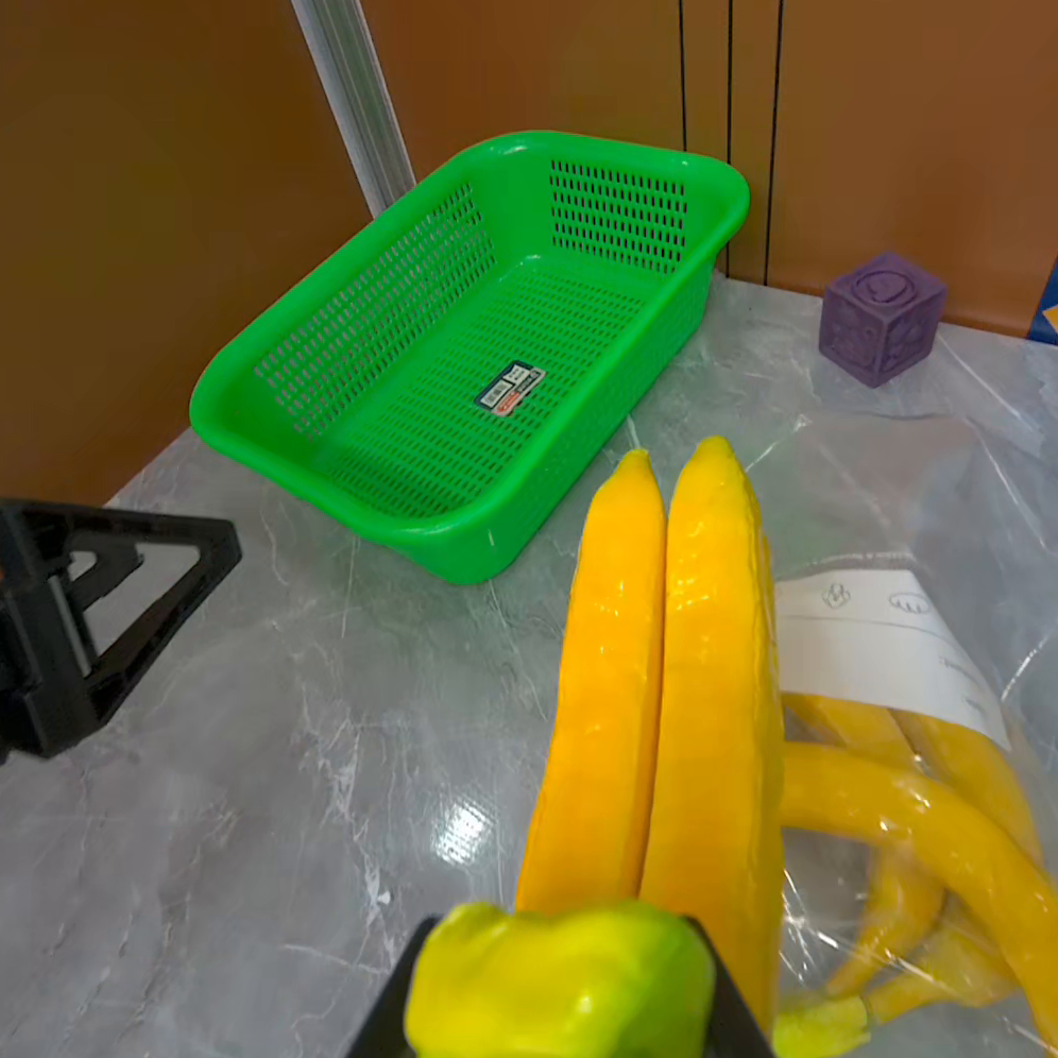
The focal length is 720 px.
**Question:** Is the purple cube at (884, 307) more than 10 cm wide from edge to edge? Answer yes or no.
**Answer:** no

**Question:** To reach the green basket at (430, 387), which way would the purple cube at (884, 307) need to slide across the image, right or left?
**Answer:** left

